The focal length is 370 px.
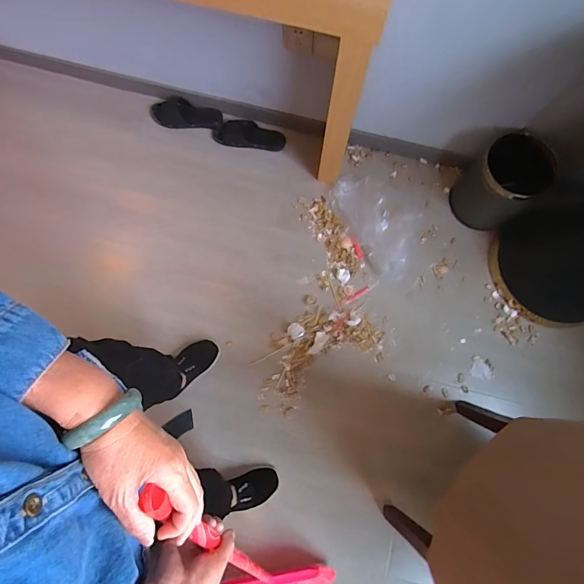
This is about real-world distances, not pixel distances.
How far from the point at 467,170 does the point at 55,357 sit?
1213mm

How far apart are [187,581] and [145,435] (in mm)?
213

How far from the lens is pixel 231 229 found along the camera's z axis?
1.373m

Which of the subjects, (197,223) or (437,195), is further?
(197,223)

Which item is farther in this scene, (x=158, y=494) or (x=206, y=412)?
(x=206, y=412)

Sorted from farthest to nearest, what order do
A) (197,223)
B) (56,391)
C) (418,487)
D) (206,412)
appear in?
(197,223), (206,412), (418,487), (56,391)

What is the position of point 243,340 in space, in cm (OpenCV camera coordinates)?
(-16.0, 16.0, 122.6)

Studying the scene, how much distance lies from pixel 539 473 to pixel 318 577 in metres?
0.658

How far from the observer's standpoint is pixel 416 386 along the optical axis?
44.12 inches

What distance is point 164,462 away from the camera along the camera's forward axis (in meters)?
0.312

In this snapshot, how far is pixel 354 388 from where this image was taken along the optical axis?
1.152 meters

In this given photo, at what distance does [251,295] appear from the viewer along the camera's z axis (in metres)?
1.287

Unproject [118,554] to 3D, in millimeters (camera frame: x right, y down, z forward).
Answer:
(-132, 200, 284)

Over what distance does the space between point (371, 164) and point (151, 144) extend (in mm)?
828

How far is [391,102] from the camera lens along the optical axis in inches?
47.07

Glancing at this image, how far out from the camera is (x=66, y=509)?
24.7 centimetres

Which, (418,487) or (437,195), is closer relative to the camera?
(418,487)

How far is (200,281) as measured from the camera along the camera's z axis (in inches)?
52.30

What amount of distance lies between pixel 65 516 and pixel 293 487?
943 millimetres

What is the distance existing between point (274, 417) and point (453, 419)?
521 millimetres

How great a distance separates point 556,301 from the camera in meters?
1.078

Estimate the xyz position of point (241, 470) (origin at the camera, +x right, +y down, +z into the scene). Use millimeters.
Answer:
(-149, 530, 1104)

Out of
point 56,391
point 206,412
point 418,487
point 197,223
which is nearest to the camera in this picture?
point 56,391
